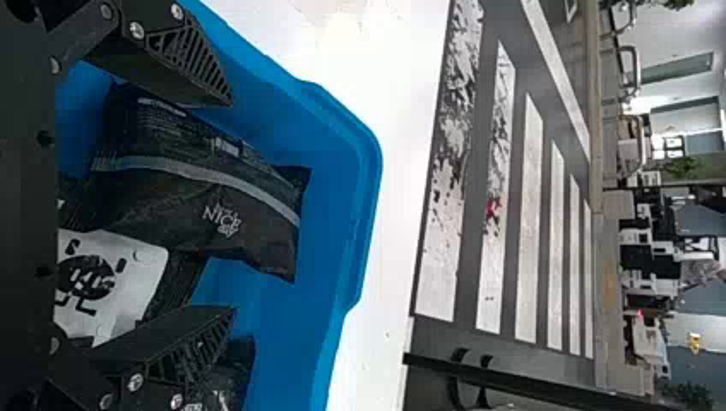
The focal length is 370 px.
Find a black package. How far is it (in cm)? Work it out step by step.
Position in the image: (182, 190)
Edge pixels: (176, 249), (206, 124)
Apparent size = √((206 − 176)² + (249 − 124)²) = 129 px
Real size ≈ 7.0 cm
Distance from the camera = focal length × real size ÷ apparent size = 370 × 7.0 ÷ 129 = 20.1 cm
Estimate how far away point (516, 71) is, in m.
3.345
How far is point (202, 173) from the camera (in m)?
0.195
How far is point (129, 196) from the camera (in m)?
0.175
